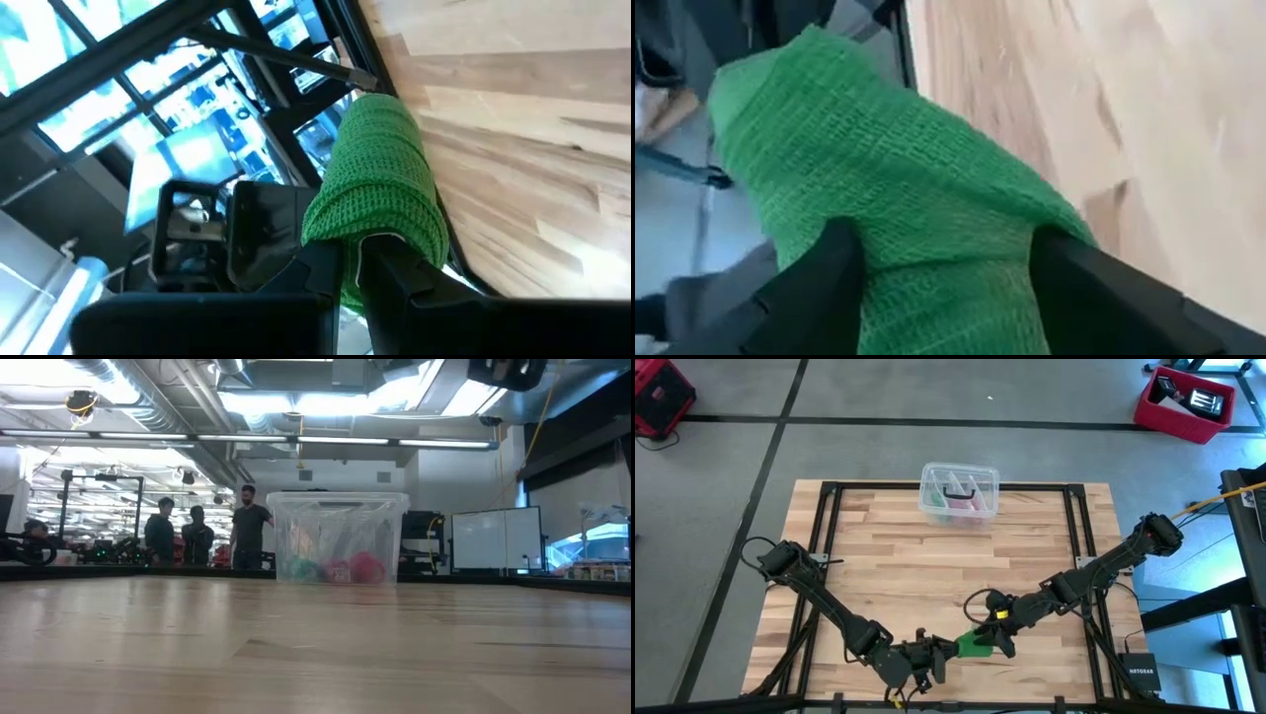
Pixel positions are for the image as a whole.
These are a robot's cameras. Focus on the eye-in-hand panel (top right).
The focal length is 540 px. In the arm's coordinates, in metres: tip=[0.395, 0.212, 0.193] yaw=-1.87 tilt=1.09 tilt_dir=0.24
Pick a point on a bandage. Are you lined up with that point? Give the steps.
Bandage: pixel (899, 221)
Where the gripper would land if it went straight down: (957, 248)
Error right in the image ≈ -0.002 m
Error up in the image ≈ 0.003 m
Image right, in the arm's axes = (cos(yaw), sin(yaw)) = (cos(-1.87), sin(-1.87)) = (-0.295, -0.956)
Image up, in the arm's axes = (-sin(yaw), cos(yaw)) = (0.956, -0.295)
Move = error right * image right + error up * image up = -0.002 * (-0.295, -0.956) + 0.003 * (0.956, -0.295) = (0.003, 0.001) m
Target = tip + move = (0.395, 0.212) + (0.003, 0.001) = (0.398, 0.213) m
Distance to move = sqrt(0.003^2 + 0.001^2) = 0.003 m
Lined up (within 0.02 m)? 0.003 < 0.02, so yes
